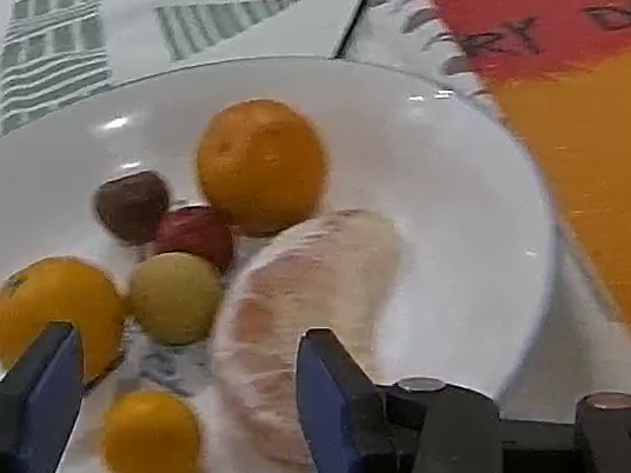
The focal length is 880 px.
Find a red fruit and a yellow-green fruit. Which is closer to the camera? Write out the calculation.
Red fruit: pixel (193, 235), depth ≈ 26.1 cm
Yellow-green fruit: pixel (175, 297), depth ≈ 23.5 cm
Comparison: 23.5 < 26.1
Closer: yellow-green fruit
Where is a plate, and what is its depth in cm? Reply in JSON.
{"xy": [456, 135], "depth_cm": 24.8}
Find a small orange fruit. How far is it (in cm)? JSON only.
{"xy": [152, 438], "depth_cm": 19.5}
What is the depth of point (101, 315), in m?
0.227
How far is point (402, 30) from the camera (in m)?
0.361
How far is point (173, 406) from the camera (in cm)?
19.9
